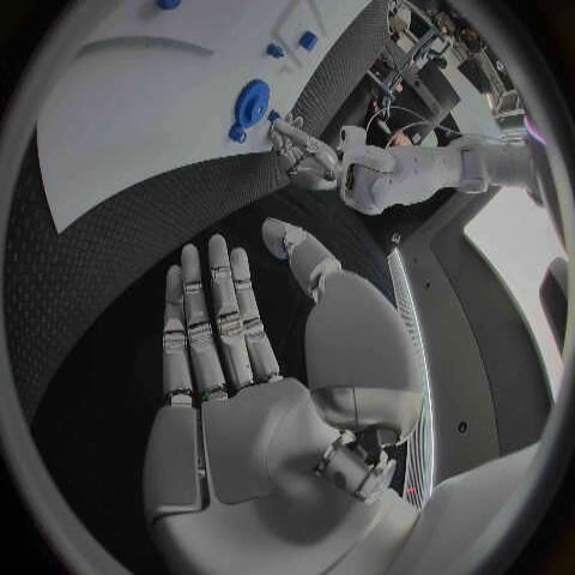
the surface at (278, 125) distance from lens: 22.3 cm
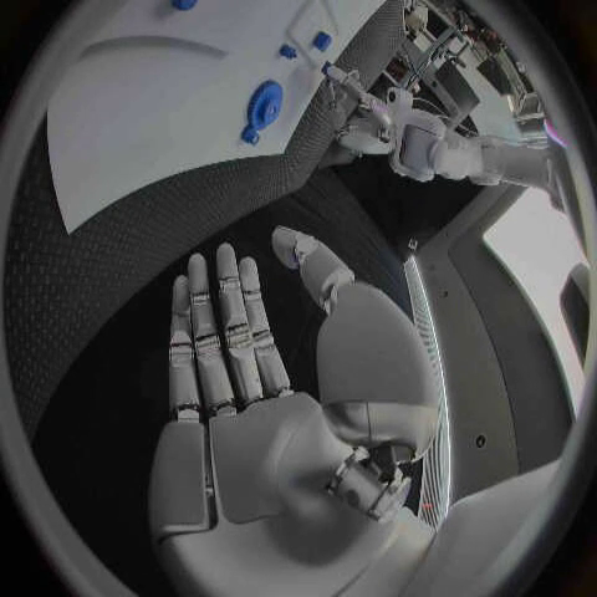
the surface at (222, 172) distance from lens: 21.5 cm
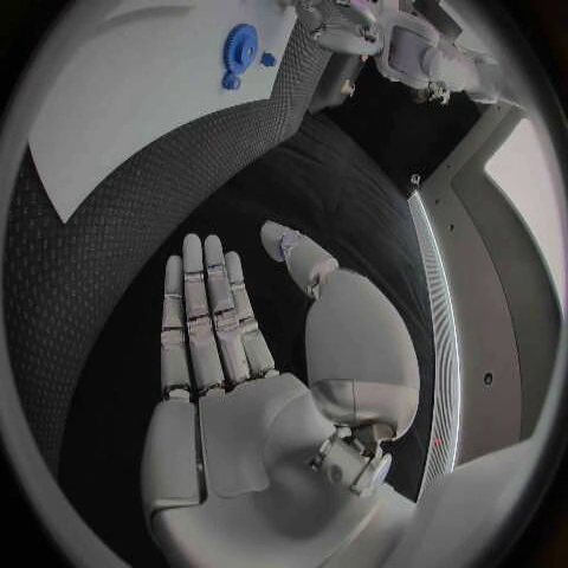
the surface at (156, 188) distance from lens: 15.8 cm
